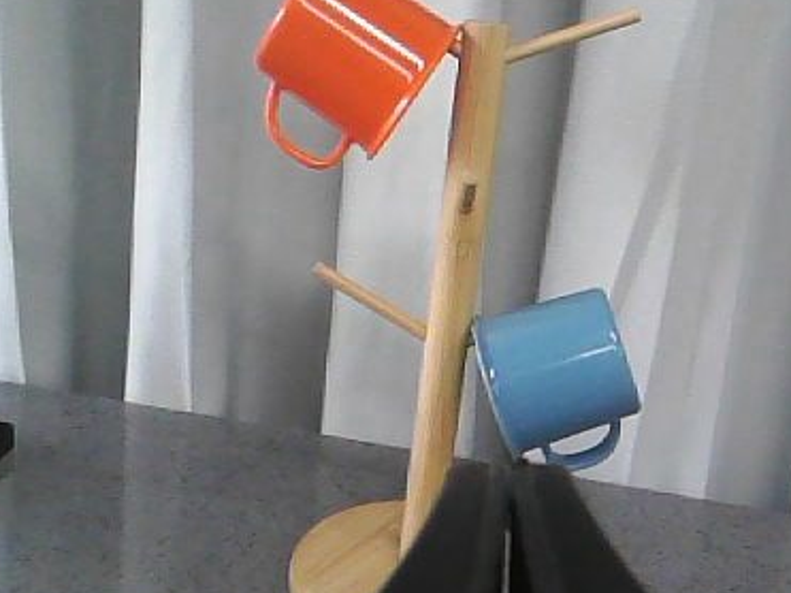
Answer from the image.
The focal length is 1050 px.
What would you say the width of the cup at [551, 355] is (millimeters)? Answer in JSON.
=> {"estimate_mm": 68}
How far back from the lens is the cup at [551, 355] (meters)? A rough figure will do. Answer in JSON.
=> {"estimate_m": 0.49}
